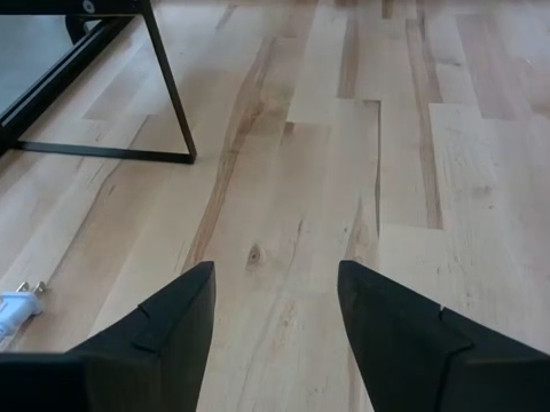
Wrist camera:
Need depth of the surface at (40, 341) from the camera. The depth is 22.2 cm.
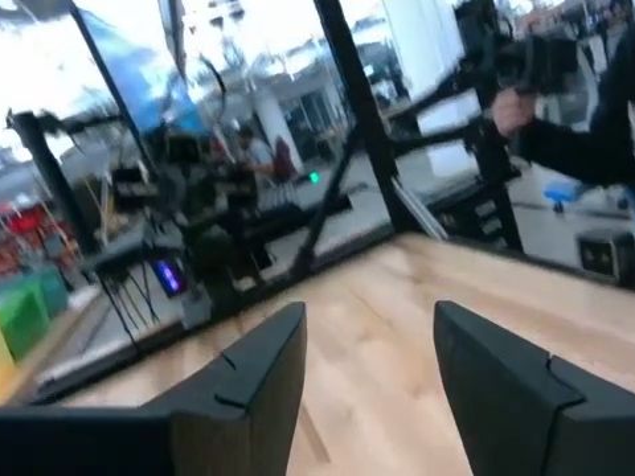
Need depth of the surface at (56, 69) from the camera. The depth is 281.9 cm.
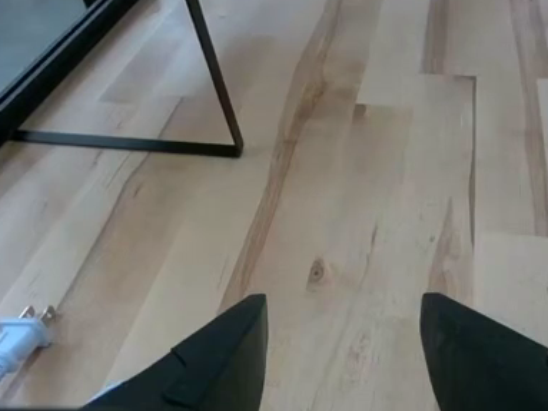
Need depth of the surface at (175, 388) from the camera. The depth is 6.2 cm.
